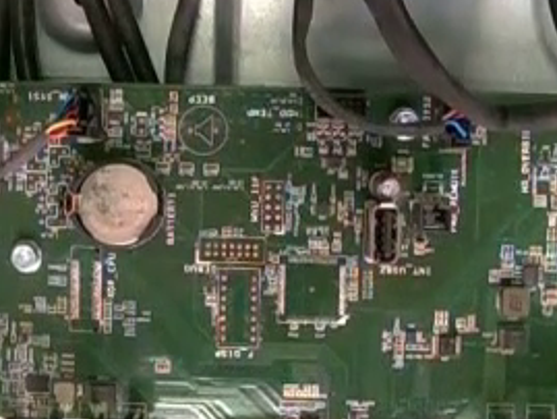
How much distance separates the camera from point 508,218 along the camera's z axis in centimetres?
20.6

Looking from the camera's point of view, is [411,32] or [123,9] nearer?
[411,32]

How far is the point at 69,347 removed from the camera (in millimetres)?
208

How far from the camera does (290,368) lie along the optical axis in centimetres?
20.8

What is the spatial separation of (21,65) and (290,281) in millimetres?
92

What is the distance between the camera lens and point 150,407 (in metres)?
0.208

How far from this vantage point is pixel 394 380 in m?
0.208

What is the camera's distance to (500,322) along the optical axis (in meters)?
0.207

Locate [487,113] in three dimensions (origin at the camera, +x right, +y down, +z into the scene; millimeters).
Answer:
(47, -22, 183)

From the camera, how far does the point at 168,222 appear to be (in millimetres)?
206

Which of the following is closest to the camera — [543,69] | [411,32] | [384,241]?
[411,32]

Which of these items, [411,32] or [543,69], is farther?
[543,69]

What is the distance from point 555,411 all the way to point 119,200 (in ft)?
0.400

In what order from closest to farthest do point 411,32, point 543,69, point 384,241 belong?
point 411,32
point 384,241
point 543,69

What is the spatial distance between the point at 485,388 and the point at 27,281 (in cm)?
11.9

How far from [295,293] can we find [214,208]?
29mm

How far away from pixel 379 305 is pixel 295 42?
0.071m

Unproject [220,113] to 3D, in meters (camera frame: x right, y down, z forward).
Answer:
(-0.015, -0.024, 0.205)

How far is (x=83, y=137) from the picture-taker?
205mm

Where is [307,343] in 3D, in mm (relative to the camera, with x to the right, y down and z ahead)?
(7, 34, 207)

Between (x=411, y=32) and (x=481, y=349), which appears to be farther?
(x=481, y=349)

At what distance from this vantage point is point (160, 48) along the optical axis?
221mm

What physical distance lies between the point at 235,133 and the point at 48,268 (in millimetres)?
58
